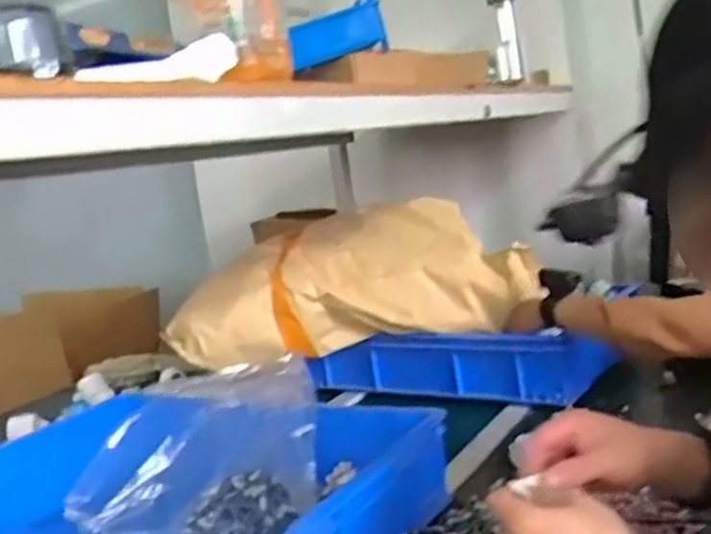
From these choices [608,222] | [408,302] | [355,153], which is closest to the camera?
[608,222]

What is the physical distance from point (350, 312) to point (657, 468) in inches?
29.56

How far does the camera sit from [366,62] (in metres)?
1.223

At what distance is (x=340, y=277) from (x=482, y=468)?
41.6 centimetres

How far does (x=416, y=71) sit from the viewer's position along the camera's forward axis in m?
1.209

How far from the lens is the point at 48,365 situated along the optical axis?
2501 millimetres

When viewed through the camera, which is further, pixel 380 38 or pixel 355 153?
pixel 355 153

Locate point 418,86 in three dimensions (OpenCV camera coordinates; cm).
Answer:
(10.2, -29.3, 123.8)

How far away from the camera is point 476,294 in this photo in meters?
1.332

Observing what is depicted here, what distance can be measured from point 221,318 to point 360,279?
0.259 meters

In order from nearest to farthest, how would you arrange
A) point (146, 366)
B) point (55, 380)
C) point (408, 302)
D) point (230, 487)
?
point (230, 487) < point (408, 302) < point (146, 366) < point (55, 380)

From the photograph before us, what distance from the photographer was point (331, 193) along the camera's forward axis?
2.226 metres

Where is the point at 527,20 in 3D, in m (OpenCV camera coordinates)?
(0.420, -0.604, 1.865)

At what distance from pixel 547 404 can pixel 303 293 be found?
45.5 cm

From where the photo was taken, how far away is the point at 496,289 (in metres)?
1.326

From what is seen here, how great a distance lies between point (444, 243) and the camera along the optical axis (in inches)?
55.68

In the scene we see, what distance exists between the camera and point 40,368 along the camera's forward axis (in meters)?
2.483

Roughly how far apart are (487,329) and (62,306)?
5.491 feet

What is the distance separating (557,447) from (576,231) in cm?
21.5

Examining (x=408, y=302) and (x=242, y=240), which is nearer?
(x=408, y=302)

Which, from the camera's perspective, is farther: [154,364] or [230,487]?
[154,364]

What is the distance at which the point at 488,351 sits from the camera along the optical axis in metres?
1.274

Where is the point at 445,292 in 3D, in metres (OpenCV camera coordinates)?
(0.155, 0.044, 1.309)
